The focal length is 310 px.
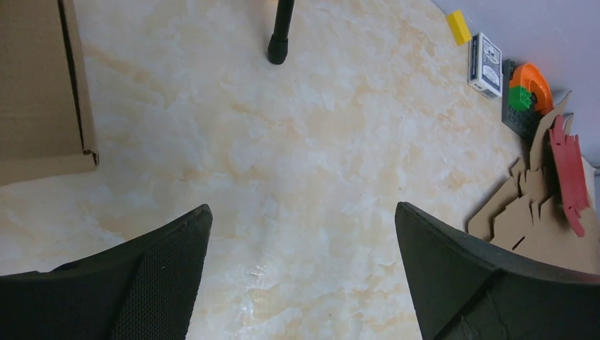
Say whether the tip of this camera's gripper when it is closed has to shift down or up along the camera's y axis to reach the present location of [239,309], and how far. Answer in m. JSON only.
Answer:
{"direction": "down", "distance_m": 0.093}

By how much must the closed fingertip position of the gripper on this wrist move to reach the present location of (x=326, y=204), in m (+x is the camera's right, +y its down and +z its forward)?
(0.021, 0.015, 0.157)

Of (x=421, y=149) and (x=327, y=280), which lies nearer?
(x=327, y=280)

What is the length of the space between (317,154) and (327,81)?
0.082 m

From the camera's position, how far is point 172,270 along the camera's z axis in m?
0.102

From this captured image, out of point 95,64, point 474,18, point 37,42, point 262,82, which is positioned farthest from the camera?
point 474,18

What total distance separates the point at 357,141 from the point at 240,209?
153 millimetres

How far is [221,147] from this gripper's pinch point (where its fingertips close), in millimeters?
134

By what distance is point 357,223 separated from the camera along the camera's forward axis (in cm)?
32.4

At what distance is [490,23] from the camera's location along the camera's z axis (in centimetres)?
50.3

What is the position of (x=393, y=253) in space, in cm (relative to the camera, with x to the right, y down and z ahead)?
(10.1, 9.4, 34.6)

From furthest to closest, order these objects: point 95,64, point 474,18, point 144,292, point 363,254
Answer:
1. point 474,18
2. point 363,254
3. point 95,64
4. point 144,292

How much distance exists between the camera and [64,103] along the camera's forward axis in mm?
187

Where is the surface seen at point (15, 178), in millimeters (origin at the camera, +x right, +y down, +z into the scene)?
(-175, 5, 182)

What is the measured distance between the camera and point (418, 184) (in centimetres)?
38.5

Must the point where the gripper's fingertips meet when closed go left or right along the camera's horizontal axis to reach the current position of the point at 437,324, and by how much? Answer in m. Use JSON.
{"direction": "right", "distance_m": 0.044}

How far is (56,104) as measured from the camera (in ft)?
0.606

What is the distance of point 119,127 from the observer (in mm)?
218

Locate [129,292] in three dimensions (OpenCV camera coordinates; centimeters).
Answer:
(-4.5, 3.1, 7.8)

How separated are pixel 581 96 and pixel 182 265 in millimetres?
791

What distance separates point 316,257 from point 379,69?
0.237m

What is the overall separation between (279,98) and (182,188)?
122 millimetres

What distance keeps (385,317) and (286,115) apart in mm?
237

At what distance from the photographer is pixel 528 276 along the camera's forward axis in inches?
2.47

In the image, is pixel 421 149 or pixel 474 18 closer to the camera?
pixel 421 149

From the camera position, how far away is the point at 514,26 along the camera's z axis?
1.632ft

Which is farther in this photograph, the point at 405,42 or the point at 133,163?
the point at 405,42
